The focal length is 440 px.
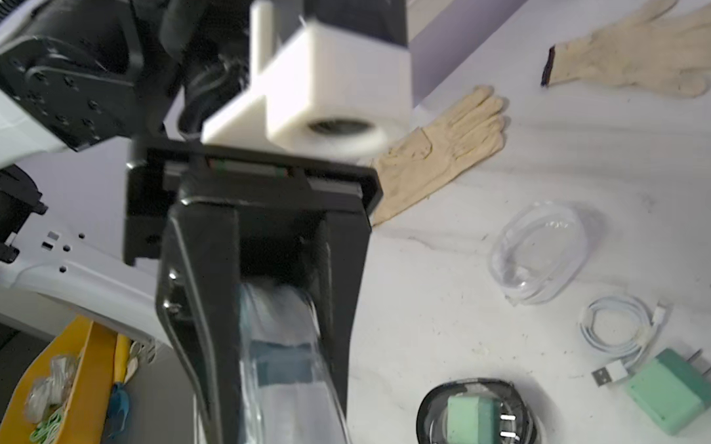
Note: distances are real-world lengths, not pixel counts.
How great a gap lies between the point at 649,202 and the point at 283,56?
44.8cm

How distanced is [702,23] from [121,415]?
3.185ft

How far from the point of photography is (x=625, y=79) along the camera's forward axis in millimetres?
527

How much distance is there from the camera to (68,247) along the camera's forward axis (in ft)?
1.356

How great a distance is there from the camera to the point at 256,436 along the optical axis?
0.430 feet

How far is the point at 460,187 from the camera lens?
59.5cm

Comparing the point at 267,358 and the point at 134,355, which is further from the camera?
the point at 134,355

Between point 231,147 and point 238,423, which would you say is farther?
point 231,147

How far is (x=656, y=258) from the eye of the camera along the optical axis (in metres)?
0.402

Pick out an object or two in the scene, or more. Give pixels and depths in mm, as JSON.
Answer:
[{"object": "teal plug", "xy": [473, 422], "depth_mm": 386}, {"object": "mint plug", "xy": [670, 399], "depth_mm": 318}]

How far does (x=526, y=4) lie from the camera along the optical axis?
737 millimetres

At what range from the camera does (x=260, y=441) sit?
5.13 inches

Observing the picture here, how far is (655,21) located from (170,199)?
631mm

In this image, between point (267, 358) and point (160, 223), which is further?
point (160, 223)

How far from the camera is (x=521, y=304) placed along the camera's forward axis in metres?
0.455

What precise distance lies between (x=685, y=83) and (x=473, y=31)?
0.380 metres

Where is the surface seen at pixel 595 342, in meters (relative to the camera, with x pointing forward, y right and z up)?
(0.389, 0.216, -0.101)

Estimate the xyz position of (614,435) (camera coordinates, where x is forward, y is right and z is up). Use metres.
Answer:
(0.348, 0.209, -0.161)
